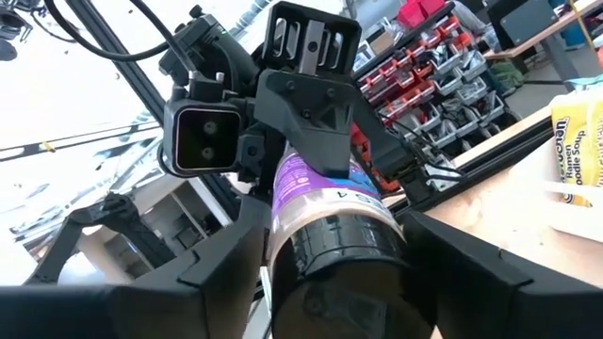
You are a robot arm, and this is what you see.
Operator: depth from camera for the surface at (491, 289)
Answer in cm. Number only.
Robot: 6.3
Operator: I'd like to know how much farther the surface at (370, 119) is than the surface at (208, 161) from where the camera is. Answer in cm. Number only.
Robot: 35.7
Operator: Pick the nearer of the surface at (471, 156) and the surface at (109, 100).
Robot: surface at (471, 156)
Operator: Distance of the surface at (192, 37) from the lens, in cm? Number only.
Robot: 23.4
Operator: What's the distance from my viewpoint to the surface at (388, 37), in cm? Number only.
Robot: 223.0
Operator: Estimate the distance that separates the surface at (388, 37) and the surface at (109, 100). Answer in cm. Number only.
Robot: 310.0
